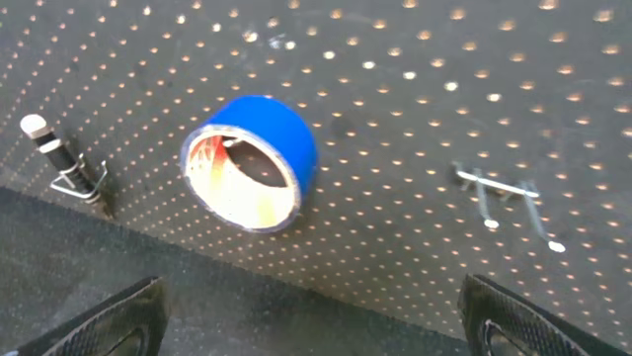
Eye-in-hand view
Operator: Would the part of the pegboard @ column 415, row 89 survive a crop that discards the left half of the image?
Robot: Yes
Operator: For the pegboard @ column 415, row 89 to come late in a sideways sweep across the picture, which side should the sweep start on, right or left?
Robot: Left
Operator: Would packing the blue tape roll @ column 251, row 162 away shrink the tally of items right of the gripper in the camera's view?
Robot: No
